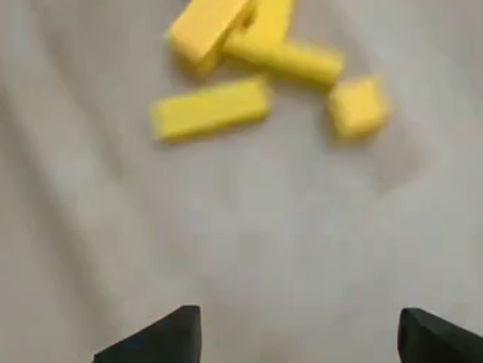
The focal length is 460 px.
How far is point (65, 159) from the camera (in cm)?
30.8
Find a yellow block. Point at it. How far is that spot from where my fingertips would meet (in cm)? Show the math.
Where the fingertips would meet: at (307, 321), depth ≈ 10.9 cm
Yellow block: at (200, 112), depth ≈ 30.2 cm
Forward = object depth − fingertip depth = 30.2 − 10.9 = 19.3 cm
Right of the fingertips ≈ -5.1 cm
Down from the fingertips ≈ -10.3 cm
Distance = √(forward² + right² + down²) = √(19.3² + (-5.1)² + (-10.3)²) = 22.5 cm
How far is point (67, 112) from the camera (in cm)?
31.2
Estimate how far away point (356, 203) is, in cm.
31.6
